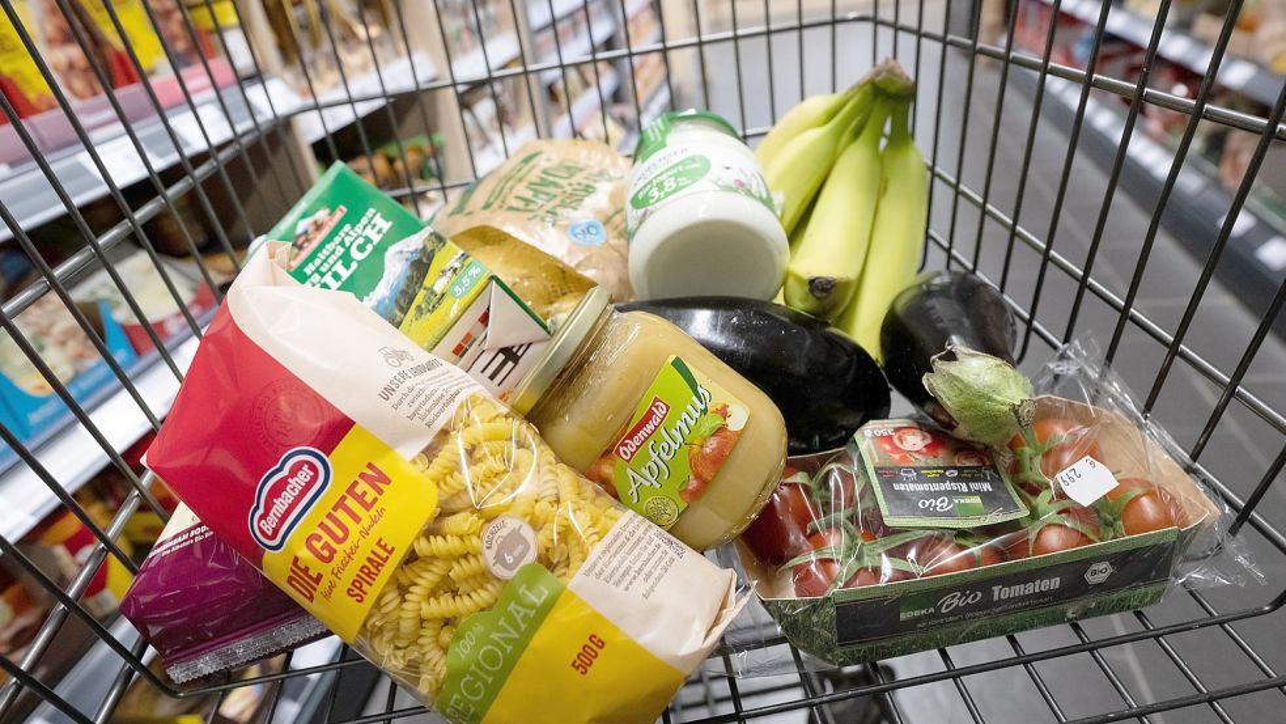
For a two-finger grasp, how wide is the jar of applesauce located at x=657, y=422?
Approximately 3.1 inches.
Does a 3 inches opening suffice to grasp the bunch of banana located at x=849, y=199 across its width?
nope
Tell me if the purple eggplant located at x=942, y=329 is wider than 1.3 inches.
yep
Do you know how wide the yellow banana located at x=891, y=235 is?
1.4 inches
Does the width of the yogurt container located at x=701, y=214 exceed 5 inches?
nope
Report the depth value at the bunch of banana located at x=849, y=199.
The camera is 25.5 inches from the bunch of banana located at x=849, y=199.
